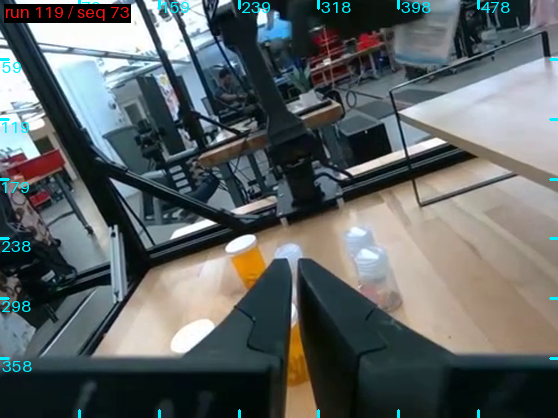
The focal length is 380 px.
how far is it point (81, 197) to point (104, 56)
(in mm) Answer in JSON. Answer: {"estimate_mm": 1635}
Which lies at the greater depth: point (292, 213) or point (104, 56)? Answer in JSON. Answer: {"estimate": "point (104, 56)"}
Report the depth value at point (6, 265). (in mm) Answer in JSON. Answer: {"estimate_mm": 735}
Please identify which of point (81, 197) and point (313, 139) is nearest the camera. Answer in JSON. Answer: {"estimate": "point (313, 139)"}
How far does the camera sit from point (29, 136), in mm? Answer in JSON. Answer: {"estimate_mm": 4067}
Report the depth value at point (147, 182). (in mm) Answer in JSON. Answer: {"estimate_mm": 694}
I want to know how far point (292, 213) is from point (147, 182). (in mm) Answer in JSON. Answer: {"estimate_mm": 277}
